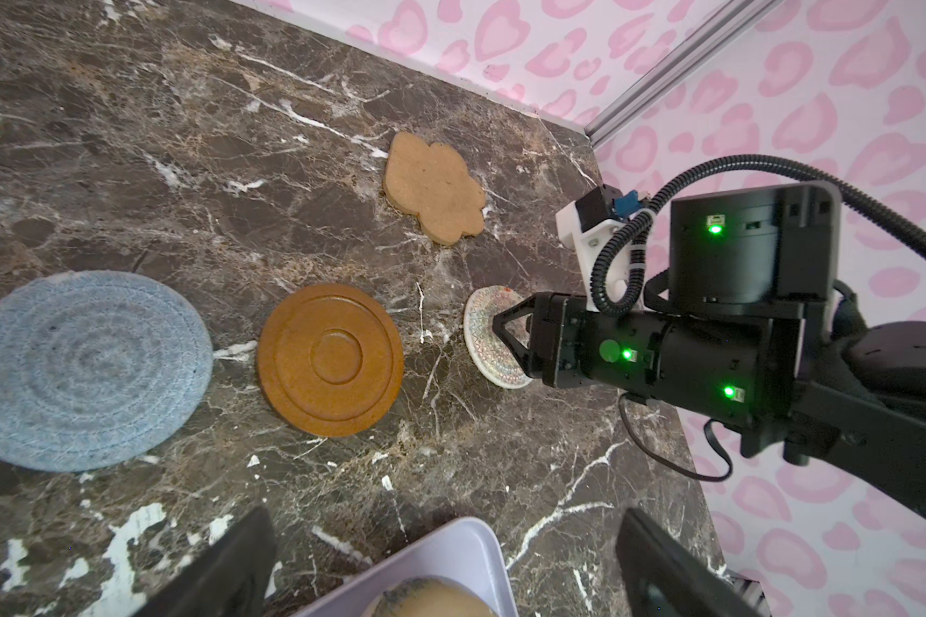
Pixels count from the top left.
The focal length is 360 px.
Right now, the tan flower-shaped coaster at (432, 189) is 34 cm from the gripper tips.
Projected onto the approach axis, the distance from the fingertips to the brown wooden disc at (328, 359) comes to 17 cm.
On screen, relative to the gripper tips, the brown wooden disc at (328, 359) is higher.
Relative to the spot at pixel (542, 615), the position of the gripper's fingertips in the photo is higher.
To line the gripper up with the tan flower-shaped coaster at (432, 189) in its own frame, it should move 1 cm left and 3 cm up.
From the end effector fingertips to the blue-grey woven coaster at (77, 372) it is 22 cm.
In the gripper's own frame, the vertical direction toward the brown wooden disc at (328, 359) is down.
